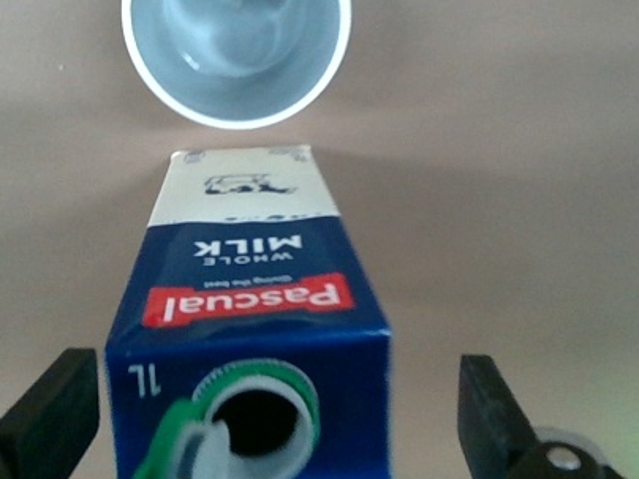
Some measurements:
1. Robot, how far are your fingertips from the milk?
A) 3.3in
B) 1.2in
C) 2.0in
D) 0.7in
B
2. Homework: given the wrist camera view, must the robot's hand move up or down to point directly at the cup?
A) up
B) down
A
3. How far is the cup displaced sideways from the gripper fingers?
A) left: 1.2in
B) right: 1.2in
A
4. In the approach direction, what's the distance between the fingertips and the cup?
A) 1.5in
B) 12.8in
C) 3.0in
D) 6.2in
D
